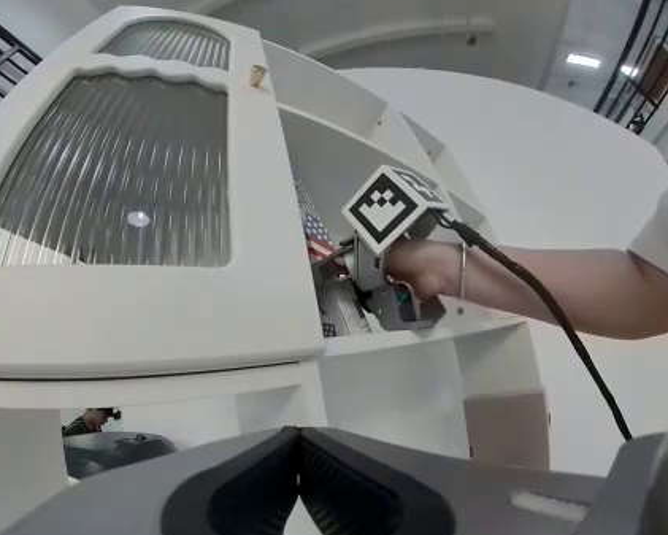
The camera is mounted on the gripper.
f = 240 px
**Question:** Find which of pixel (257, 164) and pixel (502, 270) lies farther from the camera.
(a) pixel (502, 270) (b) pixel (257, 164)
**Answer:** (a)

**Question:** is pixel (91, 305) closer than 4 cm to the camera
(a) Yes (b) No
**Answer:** (b)

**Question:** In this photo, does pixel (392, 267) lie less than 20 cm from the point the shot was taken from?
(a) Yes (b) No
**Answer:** (b)

